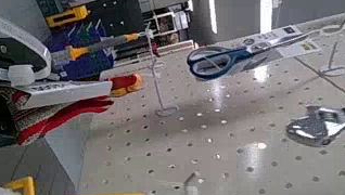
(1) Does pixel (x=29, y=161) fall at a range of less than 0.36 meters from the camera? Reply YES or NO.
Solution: NO
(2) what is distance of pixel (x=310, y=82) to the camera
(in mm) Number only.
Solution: 392
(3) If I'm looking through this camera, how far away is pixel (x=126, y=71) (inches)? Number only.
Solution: 21.4
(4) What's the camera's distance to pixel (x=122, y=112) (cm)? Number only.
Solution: 41.5
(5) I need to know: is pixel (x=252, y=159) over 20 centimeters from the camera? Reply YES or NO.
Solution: YES
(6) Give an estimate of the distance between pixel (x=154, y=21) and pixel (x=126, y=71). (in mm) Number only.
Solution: 4858
